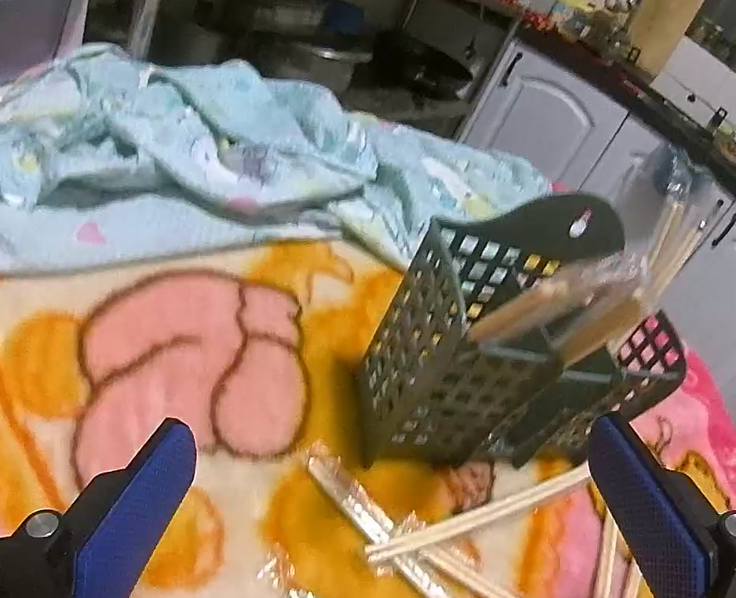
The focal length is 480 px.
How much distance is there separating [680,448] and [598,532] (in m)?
0.172

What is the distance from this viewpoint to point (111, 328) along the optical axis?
25.7 cm

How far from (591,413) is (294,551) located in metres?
0.188

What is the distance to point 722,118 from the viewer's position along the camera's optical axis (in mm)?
1381

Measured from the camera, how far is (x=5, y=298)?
0.769 ft

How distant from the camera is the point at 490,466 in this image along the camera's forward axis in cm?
29.3

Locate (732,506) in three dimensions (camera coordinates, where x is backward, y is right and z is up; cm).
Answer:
(-34.9, 36.2, -21.0)

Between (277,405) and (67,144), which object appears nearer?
(277,405)

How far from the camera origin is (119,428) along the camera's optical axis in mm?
219

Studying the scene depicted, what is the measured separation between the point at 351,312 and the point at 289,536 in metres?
0.169

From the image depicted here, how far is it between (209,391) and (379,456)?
10.2 centimetres

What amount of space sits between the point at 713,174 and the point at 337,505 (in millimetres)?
1405

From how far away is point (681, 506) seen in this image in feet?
0.228

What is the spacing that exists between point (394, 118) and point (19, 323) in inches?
40.57

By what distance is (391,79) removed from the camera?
1.276m

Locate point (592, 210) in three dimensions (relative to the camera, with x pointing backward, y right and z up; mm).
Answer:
(-248, 125, 49)

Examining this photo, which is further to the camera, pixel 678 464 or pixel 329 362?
pixel 678 464

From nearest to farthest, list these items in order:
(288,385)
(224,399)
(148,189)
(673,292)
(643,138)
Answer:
1. (224,399)
2. (288,385)
3. (148,189)
4. (643,138)
5. (673,292)

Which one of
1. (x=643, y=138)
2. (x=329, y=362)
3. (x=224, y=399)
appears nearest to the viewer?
(x=224, y=399)

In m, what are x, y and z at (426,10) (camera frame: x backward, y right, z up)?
(-1.401, 0.187, 0.959)

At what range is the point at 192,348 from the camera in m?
0.272

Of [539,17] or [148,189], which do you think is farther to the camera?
[539,17]

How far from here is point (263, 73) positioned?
0.829 metres
